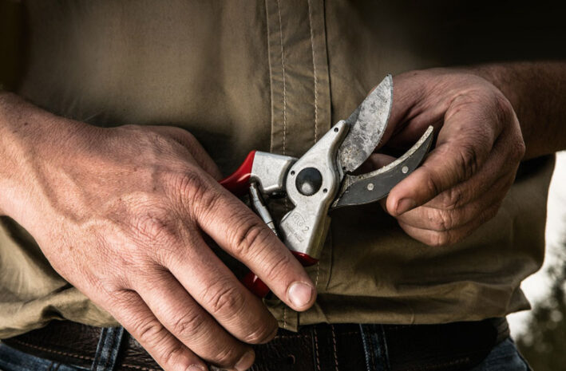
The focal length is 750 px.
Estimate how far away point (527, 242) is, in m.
0.641
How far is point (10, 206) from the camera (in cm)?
51.3
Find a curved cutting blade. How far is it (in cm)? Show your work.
Location: (382, 176)
Opposite edges: (330, 209), (433, 137)
Apparent size = √((433 - 330)² + (209 - 137)²) = 126 px
Real size ≈ 8.0 cm
Depth = focal length · real size / apparent size = 750 · 8.0 / 126 = 47.6 cm
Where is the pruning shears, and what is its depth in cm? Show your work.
Location: (324, 177)
Opposite edges: (244, 278), (431, 126)
Apparent size = √((431 - 244)² + (278 - 126)²) = 241 px
Real size ≈ 15.7 cm
Depth = focal length · real size / apparent size = 750 · 15.7 / 241 = 48.9 cm
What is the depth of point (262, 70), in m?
0.552
